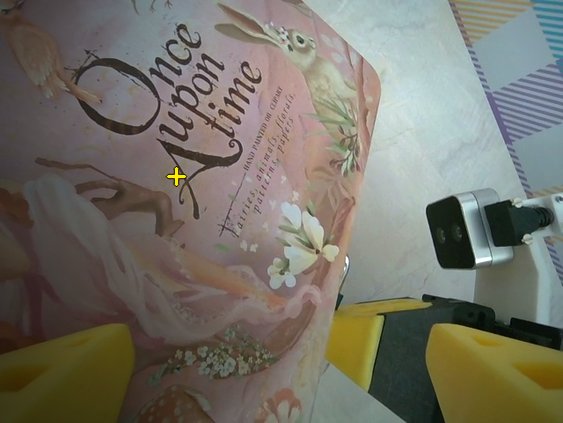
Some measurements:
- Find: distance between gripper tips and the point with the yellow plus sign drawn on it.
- 67 millimetres.
